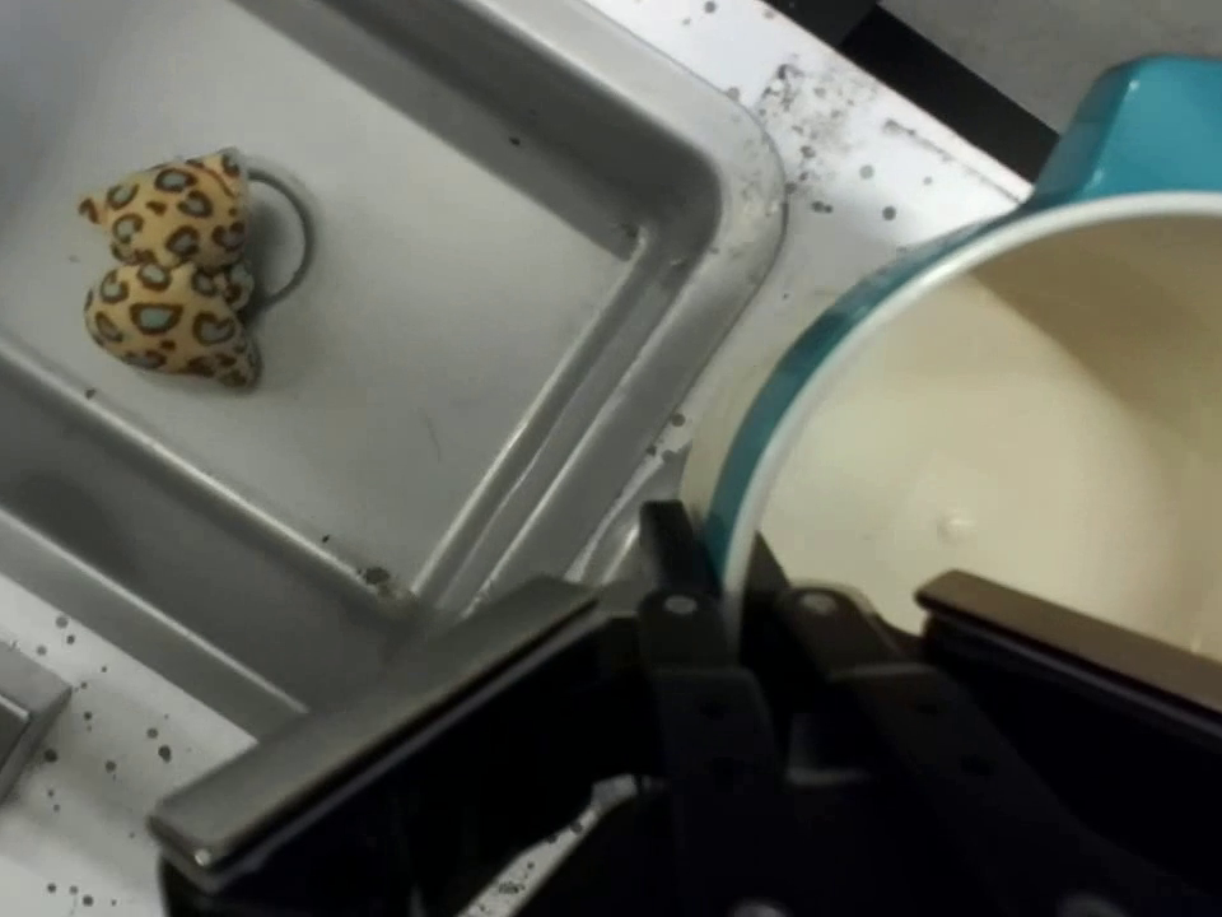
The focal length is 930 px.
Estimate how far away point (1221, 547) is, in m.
0.171
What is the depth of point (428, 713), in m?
0.102
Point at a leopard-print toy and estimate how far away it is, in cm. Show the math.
Position in the image: (162, 310)
Opposite edges: (172, 269), (172, 372)
Size in pixels = 372 - 269 = 103 px
Physical size ≈ 3.0 cm
Distance = focal length · physical size / size in pixels = 930 · 3.0 / 103 = 27.1 cm
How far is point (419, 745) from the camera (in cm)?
9.7
